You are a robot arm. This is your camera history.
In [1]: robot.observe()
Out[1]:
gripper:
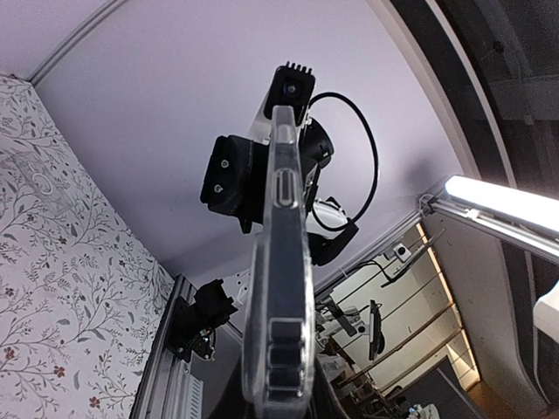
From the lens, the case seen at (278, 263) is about 0.07 meters away.
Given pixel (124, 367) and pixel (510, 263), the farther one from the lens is pixel (510, 263).
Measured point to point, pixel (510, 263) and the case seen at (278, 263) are 3.76 meters apart.
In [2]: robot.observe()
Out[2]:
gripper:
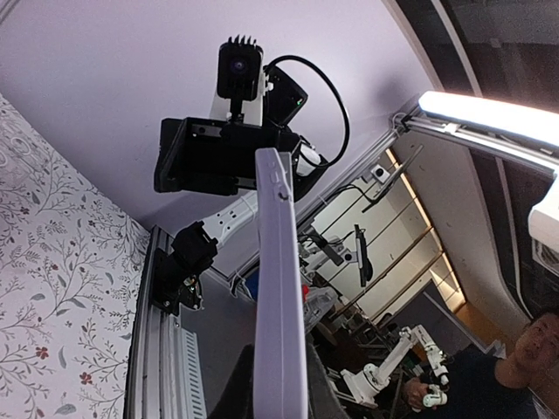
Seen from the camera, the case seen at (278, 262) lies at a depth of 0.08 meters.
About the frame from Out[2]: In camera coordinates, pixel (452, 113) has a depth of 0.60 meters.
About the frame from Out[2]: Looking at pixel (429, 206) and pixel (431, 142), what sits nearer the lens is pixel (431, 142).
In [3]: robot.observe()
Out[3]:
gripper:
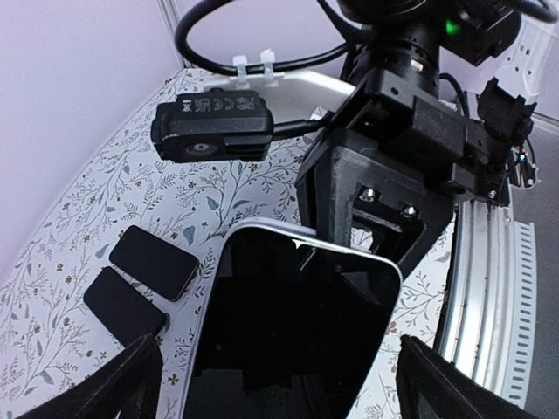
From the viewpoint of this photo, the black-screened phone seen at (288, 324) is 0.10 meters away.
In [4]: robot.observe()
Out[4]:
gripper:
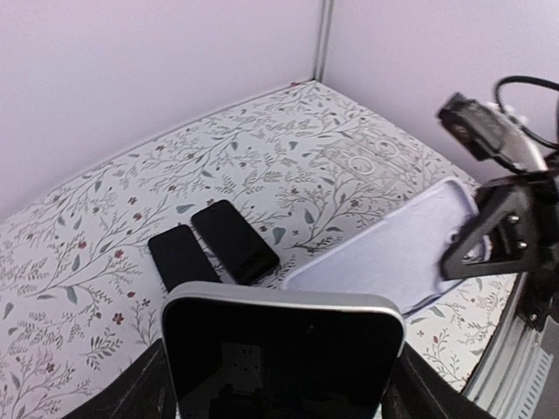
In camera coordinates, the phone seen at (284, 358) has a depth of 0.08 meters.
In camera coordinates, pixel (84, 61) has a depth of 0.41 meters.
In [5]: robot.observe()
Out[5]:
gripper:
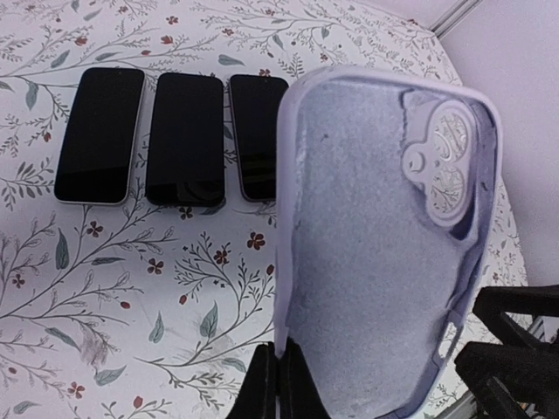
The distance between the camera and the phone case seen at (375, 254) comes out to 0.09 meters.
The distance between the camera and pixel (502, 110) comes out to 0.50 meters.
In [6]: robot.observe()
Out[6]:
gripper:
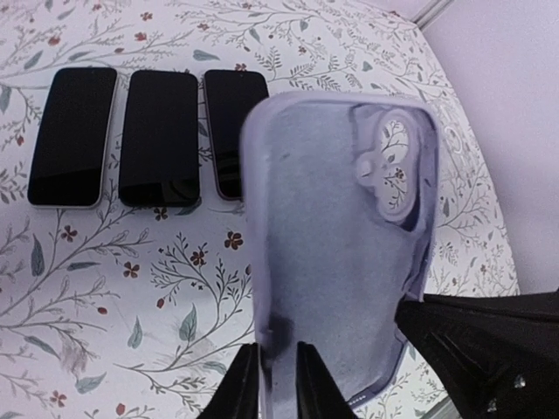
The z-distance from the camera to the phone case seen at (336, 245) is 0.10 meters.
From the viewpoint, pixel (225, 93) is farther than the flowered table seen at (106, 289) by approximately 0.08 meters.
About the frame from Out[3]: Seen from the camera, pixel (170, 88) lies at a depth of 0.70 meters.
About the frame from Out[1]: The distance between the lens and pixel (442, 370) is 2.89 meters.
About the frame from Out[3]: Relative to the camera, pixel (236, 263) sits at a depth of 0.10 meters.
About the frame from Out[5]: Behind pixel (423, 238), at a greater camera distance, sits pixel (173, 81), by 0.19 meters.
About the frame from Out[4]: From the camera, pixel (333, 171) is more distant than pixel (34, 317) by 0.24 meters.
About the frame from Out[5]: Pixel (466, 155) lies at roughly 0.08 meters from the camera.
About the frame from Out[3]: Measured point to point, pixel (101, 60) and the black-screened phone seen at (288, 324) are 0.70 meters apart.
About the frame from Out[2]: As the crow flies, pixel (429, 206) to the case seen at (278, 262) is 5.15 meters.
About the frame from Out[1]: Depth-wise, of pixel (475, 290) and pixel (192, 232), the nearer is pixel (192, 232).
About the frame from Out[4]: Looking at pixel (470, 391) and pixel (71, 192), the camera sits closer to pixel (470, 391).
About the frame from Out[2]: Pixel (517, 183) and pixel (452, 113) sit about 2.79 meters from each other.
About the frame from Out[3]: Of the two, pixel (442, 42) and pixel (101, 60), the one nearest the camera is pixel (442, 42).
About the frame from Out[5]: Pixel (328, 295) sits 0.09 meters from the camera.
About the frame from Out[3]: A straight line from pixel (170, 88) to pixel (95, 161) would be 0.28 meters long.
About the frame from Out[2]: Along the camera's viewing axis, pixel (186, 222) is 0.79 meters out.
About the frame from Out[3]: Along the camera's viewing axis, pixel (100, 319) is 0.35 meters out.
